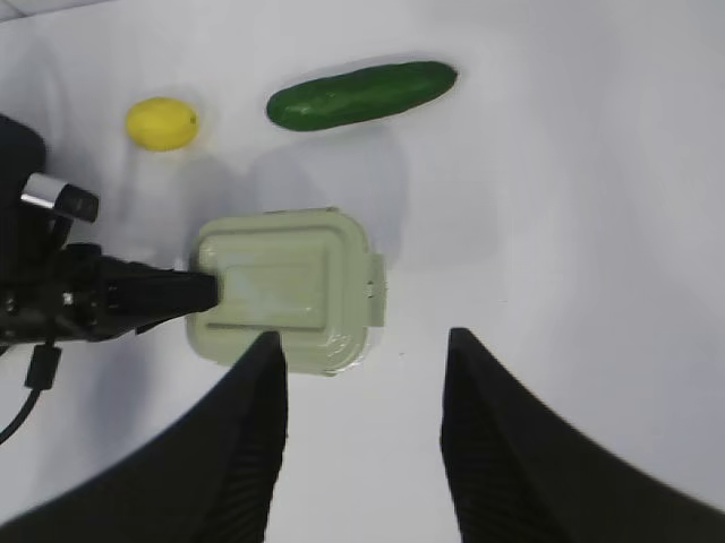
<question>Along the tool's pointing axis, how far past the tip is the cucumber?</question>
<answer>Roughly 40.3cm</answer>
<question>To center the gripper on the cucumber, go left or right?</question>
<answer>Right</answer>
